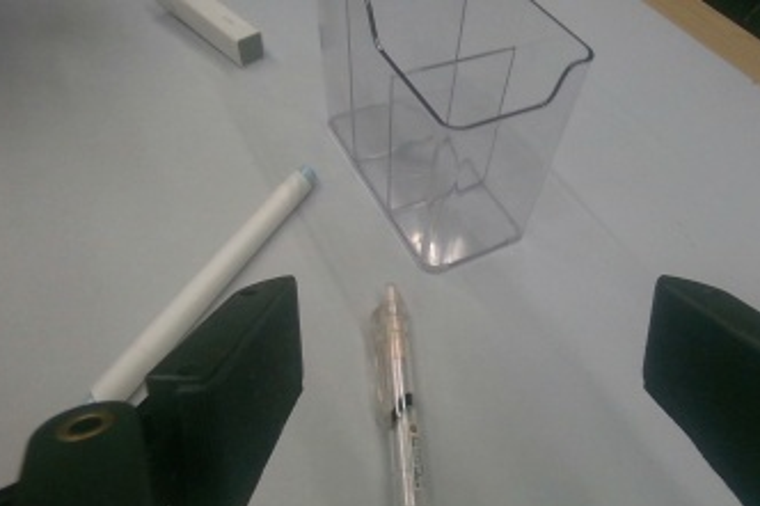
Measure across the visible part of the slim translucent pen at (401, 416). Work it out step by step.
Actual span ≈ 1.5 cm
Edges: (380, 419), (417, 415)
Apparent span = √((417 - 380)² + (419 - 415)²) = 37 px
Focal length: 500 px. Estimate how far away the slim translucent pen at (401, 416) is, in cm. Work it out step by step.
Distance = focal length · actual span / apparent span = 500 · 1.5 / 37 = 20.3 cm
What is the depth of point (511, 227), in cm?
23.9
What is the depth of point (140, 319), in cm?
21.0
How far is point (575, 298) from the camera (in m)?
0.236
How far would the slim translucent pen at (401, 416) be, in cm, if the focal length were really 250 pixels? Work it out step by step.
Distance = focal length · actual span / apparent span = 250 · 1.5 / 37 = 10.1 cm
